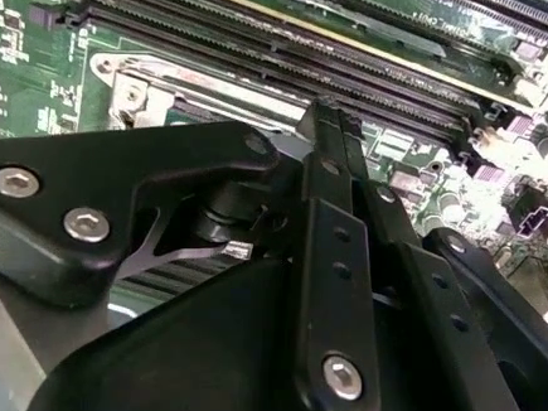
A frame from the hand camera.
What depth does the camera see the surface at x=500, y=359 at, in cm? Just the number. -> 9.8
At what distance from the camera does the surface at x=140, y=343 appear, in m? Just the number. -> 0.065
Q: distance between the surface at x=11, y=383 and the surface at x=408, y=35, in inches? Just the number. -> 5.0
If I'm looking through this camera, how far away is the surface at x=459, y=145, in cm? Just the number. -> 16.9
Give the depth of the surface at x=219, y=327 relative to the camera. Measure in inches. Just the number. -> 2.8
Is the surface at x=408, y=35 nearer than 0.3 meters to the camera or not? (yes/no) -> Yes
